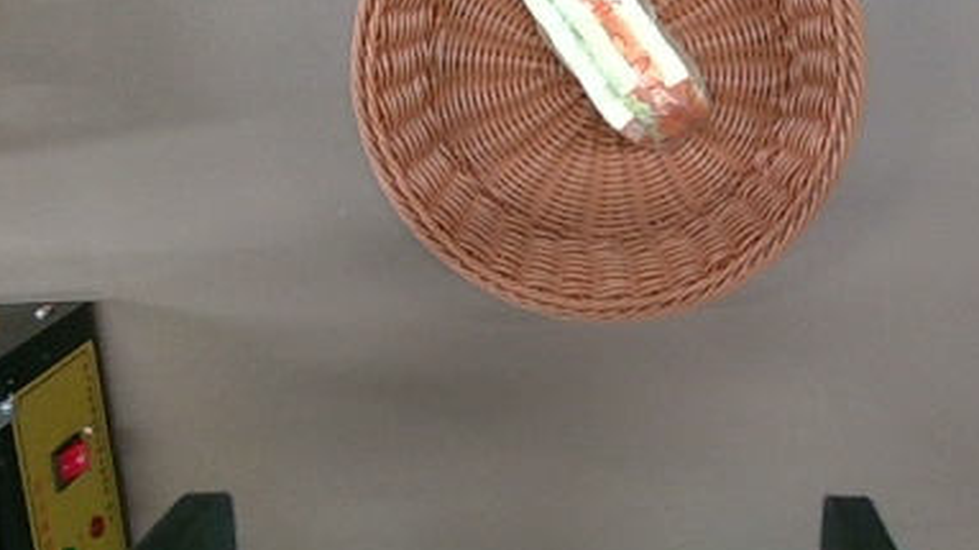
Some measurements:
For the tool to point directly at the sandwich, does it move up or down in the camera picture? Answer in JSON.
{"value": "up"}
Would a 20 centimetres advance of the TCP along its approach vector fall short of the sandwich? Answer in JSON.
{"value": true}
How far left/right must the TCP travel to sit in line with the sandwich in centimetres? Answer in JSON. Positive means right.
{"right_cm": 1.1}
